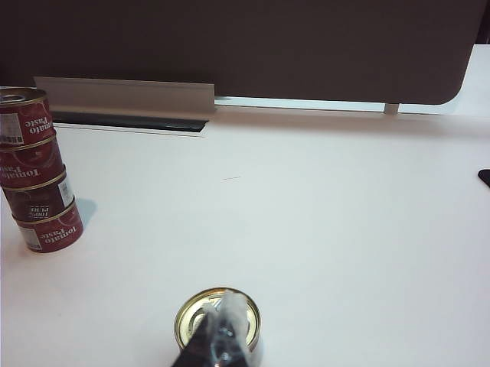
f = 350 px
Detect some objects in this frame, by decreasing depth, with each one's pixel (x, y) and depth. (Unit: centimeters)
1. black plastic object: [191, 125], 59.9 cm
2. dark brown panel: [418, 51], 56.5 cm
3. red tomato paste can: [57, 232], 32.7 cm
4. red tomato paste can: [49, 199], 31.1 cm
5. red tomato paste can: [37, 163], 29.3 cm
6. red tomato paste can: [25, 115], 27.4 cm

